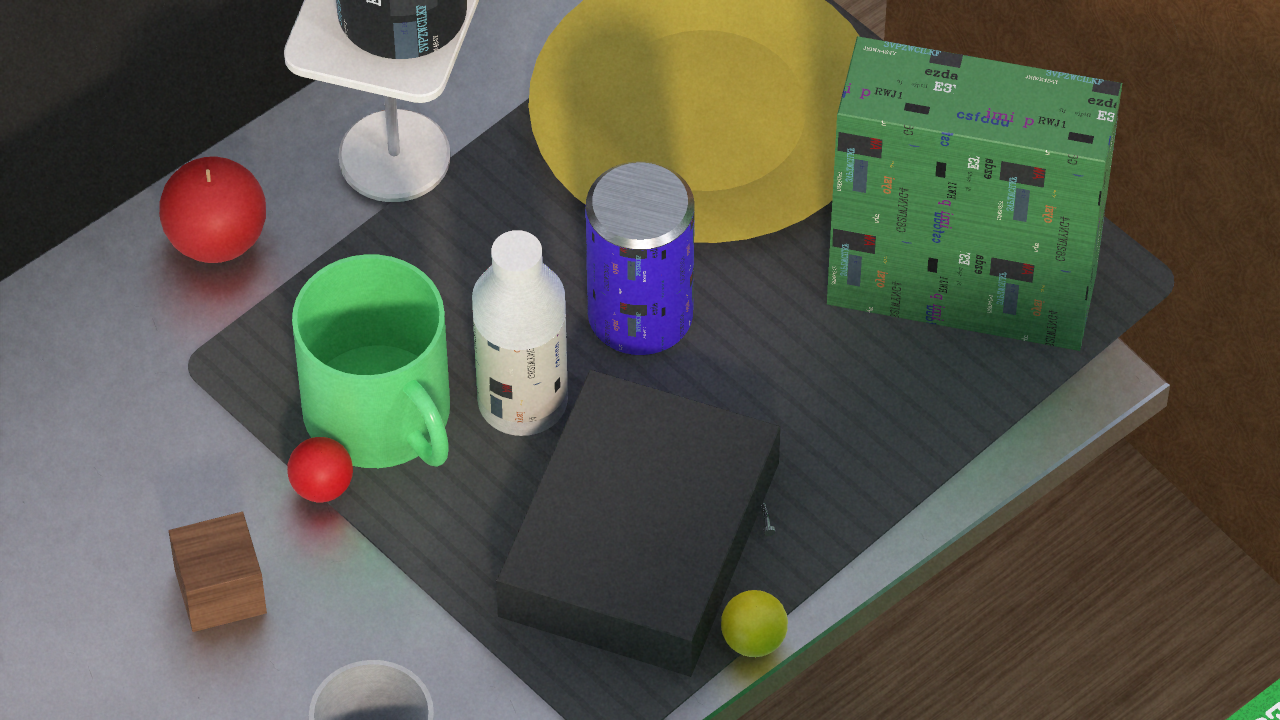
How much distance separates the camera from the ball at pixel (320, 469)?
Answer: 2.83 metres.
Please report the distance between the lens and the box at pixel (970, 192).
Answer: 2.81 metres.
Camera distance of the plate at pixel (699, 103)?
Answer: 3.03 metres.
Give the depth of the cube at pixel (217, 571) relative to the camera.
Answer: 2.78 metres.
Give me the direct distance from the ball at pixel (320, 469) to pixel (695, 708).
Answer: 0.27 metres.
